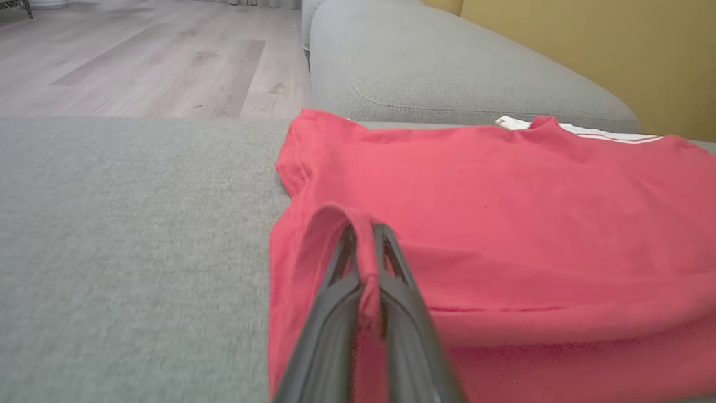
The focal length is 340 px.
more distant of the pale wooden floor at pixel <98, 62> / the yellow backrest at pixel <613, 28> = pale wooden floor
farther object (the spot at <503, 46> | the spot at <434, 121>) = spot at <503, 46>
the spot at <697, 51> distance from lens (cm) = 53
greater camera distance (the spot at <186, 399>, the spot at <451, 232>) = spot at <451, 232>
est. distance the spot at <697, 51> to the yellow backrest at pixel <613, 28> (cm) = 19
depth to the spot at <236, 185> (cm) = 21
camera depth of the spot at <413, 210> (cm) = 20
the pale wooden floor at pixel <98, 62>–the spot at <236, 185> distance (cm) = 173
